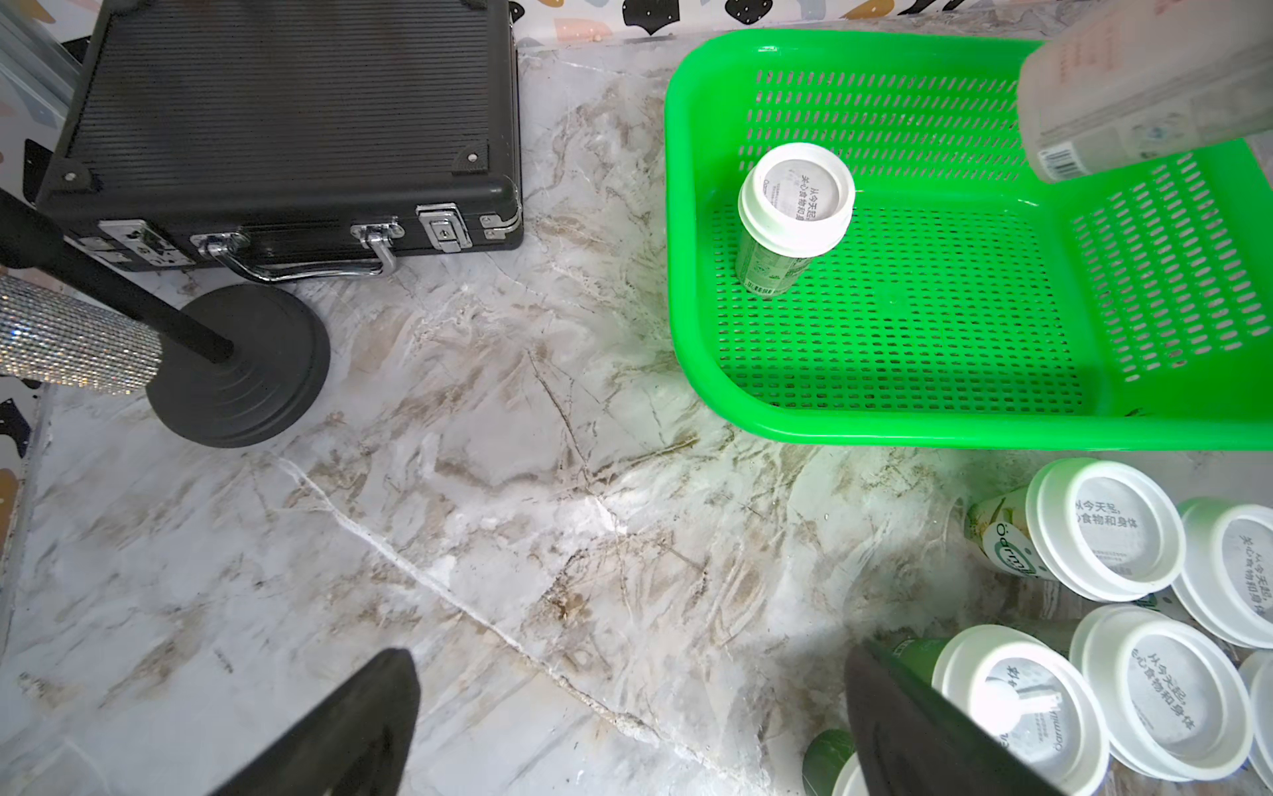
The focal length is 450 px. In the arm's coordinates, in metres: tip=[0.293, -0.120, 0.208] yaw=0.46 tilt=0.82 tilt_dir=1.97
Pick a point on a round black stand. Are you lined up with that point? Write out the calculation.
Round black stand: at (227, 404)
Spot straight below the gripper: (609, 612)
Gap right in the image ≈ -0.249 m
Gap up in the image ≈ 0.119 m
Image right, in the arm's axes = (cos(yaw), sin(yaw)) = (cos(0.46), sin(0.46)) = (0.896, 0.444)
Image up, in the arm's axes = (-sin(yaw), cos(yaw)) = (-0.444, 0.896)
Move = gap right × image right + gap up × image up = -0.249 × (0.896, 0.444) + 0.119 × (-0.444, 0.896) = (-0.276, -0.004) m
Goal = tip + move = (0.293, -0.120) + (-0.276, -0.004) = (0.017, -0.124) m
Length of the move = √((-0.276)² + (-0.004)²) = 0.276 m
Lined up (within 0.02 m)? 0.276 ≥ 0.02, so no
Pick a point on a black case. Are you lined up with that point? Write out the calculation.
Black case: at (307, 131)
Spot straight below the gripper: (609, 612)
Gap right in the image ≈ -0.209 m
Gap up in the image ≈ 0.286 m
Image right, in the arm's axes = (cos(yaw), sin(yaw)) = (cos(0.46), sin(0.46)) = (0.896, 0.444)
Image up, in the arm's axes = (-sin(yaw), cos(yaw)) = (-0.444, 0.896)
Move = gap right × image right + gap up × image up = -0.209 × (0.896, 0.444) + 0.286 × (-0.444, 0.896) = (-0.314, 0.163) m
Goal = tip + move = (0.293, -0.120) + (-0.314, 0.163) = (-0.021, 0.043) m
Length of the move = √((-0.314)² + 0.163²) = 0.354 m
Lined up (within 0.02 m)? 0.354 ≥ 0.02, so no
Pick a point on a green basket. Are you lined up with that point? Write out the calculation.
Green basket: at (1014, 310)
Spot straight below the gripper: (609, 612)
Gap right in the image ≈ 0.314 m
Gap up in the image ≈ 0.201 m
Image right, in the arm's axes = (cos(yaw), sin(yaw)) = (cos(0.46), sin(0.46)) = (0.896, 0.444)
Image up, in the arm's axes = (-sin(yaw), cos(yaw)) = (-0.444, 0.896)
Move = gap right × image right + gap up × image up = 0.314 × (0.896, 0.444) + 0.201 × (-0.444, 0.896) = (0.192, 0.320) m
Goal = tip + move = (0.293, -0.120) + (0.192, 0.320) = (0.485, 0.200) m
Length of the move = √(0.192² + 0.320²) = 0.373 m
Lined up (within 0.02 m)? 0.373 ≥ 0.02, so no
